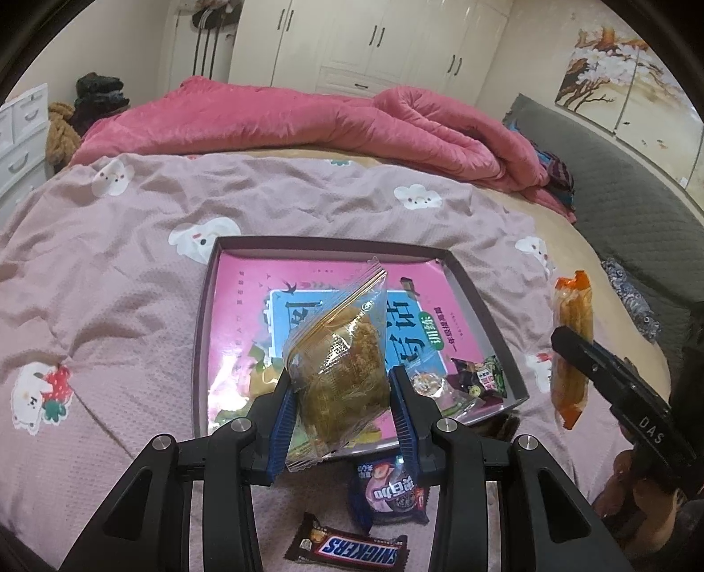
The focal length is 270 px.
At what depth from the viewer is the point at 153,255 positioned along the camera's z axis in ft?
0.826

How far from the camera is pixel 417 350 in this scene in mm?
270

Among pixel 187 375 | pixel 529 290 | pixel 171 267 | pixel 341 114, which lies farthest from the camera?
pixel 341 114

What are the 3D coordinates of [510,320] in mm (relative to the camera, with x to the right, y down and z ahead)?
(225, 46, 341)

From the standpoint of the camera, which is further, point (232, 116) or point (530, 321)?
point (232, 116)

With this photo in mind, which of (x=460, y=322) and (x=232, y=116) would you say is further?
(x=232, y=116)

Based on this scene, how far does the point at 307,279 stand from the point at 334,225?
10.9cm

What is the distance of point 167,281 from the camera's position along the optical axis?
0.231 metres

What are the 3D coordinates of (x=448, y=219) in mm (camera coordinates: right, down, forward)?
(177, -124, 472)

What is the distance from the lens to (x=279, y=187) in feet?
1.324

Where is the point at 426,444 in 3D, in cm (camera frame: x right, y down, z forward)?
(2.3, 4.7, 7.1)

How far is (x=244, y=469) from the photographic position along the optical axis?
6.0 centimetres

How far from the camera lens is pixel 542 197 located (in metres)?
1.087

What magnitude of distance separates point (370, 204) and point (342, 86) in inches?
91.76

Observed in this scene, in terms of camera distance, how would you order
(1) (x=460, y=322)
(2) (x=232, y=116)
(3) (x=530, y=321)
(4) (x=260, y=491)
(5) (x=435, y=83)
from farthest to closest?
(5) (x=435, y=83) → (2) (x=232, y=116) → (3) (x=530, y=321) → (1) (x=460, y=322) → (4) (x=260, y=491)

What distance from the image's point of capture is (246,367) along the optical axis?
21.1 centimetres

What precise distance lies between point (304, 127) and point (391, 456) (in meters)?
0.670

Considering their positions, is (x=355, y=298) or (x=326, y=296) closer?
(x=355, y=298)

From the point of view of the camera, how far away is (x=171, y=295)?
228 mm

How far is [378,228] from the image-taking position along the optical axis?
38.8cm

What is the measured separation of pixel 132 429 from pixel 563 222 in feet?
5.057

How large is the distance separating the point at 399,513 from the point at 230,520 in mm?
162

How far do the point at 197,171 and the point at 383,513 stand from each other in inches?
19.68
